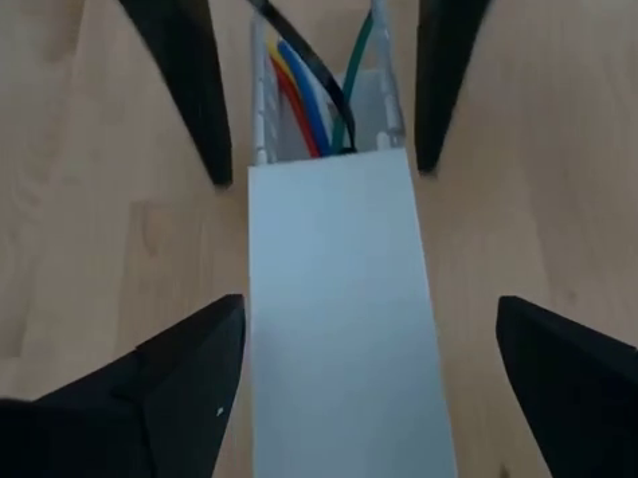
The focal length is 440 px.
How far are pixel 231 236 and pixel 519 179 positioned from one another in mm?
126

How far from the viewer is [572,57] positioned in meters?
0.20

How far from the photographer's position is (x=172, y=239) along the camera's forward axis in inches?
7.84

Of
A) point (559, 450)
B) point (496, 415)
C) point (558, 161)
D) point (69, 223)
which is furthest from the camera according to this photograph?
point (69, 223)

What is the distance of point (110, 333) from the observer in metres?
0.19

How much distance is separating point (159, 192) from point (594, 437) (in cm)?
19.2

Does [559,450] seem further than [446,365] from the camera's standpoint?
No

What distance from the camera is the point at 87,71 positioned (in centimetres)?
24.1

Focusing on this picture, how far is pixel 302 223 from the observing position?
0.13 meters

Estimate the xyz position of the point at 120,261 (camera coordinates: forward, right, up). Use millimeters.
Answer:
(200, -90, -10)

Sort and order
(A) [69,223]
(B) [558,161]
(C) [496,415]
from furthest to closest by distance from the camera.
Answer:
(A) [69,223], (B) [558,161], (C) [496,415]

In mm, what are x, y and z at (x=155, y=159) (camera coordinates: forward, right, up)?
(215, -80, 39)

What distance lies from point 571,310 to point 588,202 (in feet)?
0.15

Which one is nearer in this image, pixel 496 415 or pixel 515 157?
pixel 496 415

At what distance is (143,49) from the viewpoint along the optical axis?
24.1 cm

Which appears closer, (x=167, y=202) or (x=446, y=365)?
(x=446, y=365)

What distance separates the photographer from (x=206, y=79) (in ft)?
0.43

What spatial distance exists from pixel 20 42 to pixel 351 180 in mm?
243

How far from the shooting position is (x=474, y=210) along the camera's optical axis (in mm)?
182

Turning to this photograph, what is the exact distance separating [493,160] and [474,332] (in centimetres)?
7.5

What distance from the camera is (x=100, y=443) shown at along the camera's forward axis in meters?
0.05

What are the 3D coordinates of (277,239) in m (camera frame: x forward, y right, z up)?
(0.128, -0.012, 0.000)

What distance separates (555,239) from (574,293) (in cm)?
2.2
